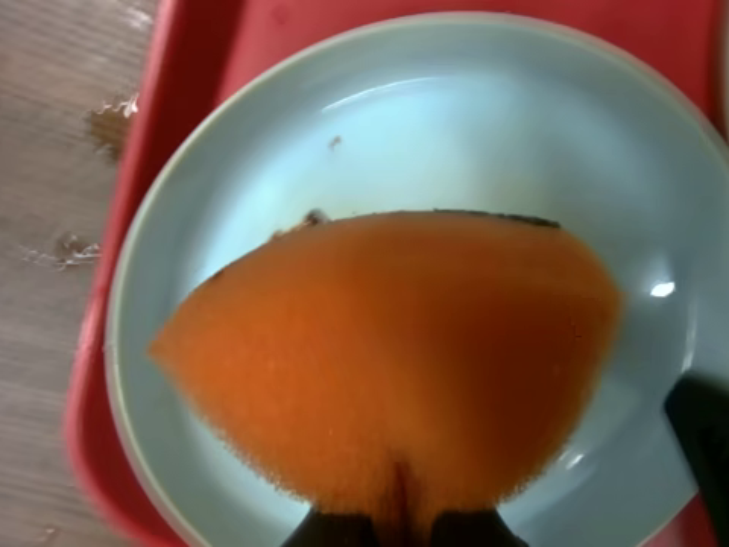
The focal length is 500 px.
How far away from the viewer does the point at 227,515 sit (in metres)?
0.170

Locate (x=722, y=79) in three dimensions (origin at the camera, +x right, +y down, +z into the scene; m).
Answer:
(0.103, -0.056, 0.132)

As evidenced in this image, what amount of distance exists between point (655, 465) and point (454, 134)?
0.131 meters

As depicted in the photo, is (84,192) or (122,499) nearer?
(84,192)

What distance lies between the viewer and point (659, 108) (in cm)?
12.6

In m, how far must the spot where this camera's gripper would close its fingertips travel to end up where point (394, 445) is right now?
0.026

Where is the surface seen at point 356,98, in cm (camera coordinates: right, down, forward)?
(-0.2, -4.7, 13.4)

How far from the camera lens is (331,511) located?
64mm

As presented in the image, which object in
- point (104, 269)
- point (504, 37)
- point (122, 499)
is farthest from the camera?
point (122, 499)

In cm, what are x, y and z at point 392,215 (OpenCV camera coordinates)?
(0.7, -1.5, 12.7)

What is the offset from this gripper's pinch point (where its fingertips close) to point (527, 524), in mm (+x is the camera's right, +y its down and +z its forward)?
(51, 57, 77)

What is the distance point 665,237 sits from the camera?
143 mm

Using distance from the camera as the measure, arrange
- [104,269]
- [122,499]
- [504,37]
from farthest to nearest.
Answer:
1. [122,499]
2. [104,269]
3. [504,37]

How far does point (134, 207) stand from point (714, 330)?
0.584ft

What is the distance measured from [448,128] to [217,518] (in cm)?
14.5

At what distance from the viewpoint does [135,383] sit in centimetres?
15.6

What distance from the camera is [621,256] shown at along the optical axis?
146mm

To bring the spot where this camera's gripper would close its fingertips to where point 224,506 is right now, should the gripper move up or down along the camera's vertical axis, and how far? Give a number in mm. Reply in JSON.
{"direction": "down", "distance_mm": 45}

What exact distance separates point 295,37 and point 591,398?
14.4cm

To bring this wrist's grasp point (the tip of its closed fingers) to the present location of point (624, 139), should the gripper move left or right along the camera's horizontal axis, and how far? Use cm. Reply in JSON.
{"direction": "right", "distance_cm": 6.6}

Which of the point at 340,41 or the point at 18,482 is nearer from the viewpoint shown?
the point at 340,41

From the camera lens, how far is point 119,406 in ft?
0.512

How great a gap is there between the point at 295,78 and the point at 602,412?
14.3 centimetres

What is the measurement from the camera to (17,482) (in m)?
0.177

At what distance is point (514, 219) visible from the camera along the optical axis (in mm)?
146

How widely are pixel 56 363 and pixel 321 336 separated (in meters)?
0.123
